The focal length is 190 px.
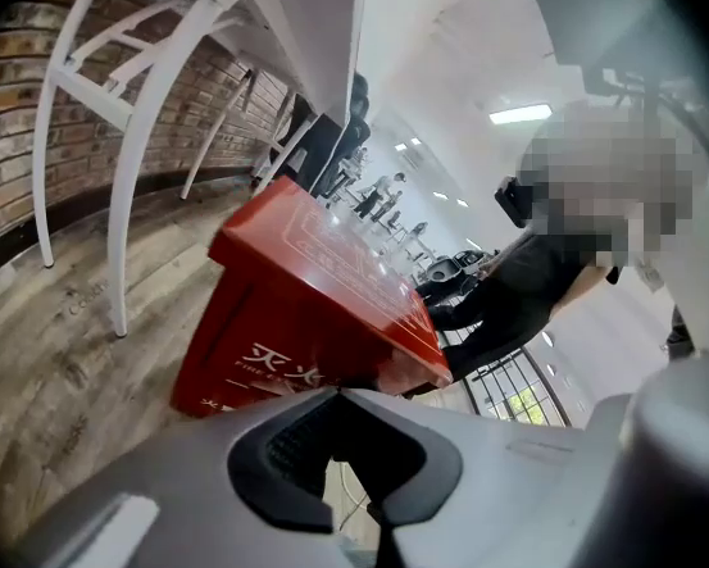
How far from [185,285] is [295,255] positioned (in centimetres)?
67.8

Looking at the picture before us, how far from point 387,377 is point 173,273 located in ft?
2.52

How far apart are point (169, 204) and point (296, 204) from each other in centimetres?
100.0

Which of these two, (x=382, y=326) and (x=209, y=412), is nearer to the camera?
(x=382, y=326)

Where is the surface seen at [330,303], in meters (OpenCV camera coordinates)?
(-0.019, 0.015, 0.153)

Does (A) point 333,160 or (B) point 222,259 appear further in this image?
(A) point 333,160

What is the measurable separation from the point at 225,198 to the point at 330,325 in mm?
1372

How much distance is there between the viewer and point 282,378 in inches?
9.01

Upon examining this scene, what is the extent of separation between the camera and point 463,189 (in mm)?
3805

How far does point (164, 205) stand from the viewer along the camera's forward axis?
64.4 cm

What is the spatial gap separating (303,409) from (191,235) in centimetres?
97.9

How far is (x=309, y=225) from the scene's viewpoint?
201 mm

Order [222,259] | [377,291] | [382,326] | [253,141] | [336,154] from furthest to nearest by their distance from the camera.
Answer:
[253,141], [336,154], [377,291], [382,326], [222,259]

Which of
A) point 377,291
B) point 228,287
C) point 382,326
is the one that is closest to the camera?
point 228,287

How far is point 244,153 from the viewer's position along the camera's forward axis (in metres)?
1.28

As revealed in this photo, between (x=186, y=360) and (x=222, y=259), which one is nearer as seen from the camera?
(x=222, y=259)

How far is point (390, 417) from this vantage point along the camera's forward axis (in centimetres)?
7.2

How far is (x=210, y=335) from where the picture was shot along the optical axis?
0.564 ft

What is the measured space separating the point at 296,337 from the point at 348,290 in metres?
0.07

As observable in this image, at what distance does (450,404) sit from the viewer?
1.78m

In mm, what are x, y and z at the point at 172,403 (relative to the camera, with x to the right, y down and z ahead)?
(-454, 298, 310)

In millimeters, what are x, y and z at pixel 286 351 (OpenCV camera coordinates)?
(-74, 74, 194)

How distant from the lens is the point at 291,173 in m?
1.20
